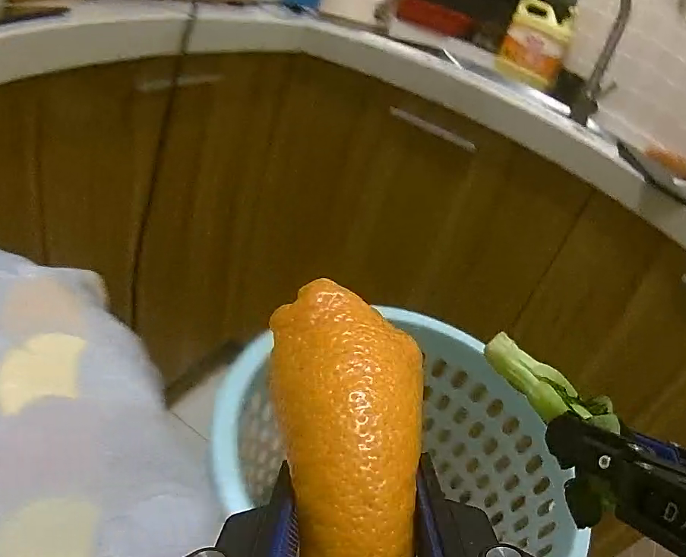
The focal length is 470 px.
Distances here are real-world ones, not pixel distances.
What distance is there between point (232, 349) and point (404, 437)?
1.053 metres

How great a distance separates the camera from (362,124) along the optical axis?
73.5cm

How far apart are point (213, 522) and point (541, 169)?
618 mm

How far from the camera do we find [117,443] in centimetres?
17.3

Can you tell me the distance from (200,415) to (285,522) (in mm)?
967

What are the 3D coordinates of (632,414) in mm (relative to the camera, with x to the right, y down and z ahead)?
(496, 214, 662)

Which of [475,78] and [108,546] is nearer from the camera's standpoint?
[108,546]

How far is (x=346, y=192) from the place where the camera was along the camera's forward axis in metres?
0.802

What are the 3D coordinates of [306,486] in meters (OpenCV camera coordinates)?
(-0.008, 0.046, 0.097)

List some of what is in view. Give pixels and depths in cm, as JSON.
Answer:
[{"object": "wilted green vegetable", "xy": [532, 379], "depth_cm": 19.6}, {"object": "light-blue perforated basket", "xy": [480, 431], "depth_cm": 38.8}]

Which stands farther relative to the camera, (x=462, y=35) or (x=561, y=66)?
(x=462, y=35)

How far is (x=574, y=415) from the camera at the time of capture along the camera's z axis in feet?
0.546

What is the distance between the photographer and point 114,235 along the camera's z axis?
0.605 meters

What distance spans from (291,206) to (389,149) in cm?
23.3

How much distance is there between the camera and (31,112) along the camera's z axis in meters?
0.395

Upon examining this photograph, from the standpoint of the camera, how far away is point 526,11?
93.5cm

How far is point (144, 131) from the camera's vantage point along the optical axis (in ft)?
1.830

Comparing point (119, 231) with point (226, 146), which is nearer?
point (119, 231)
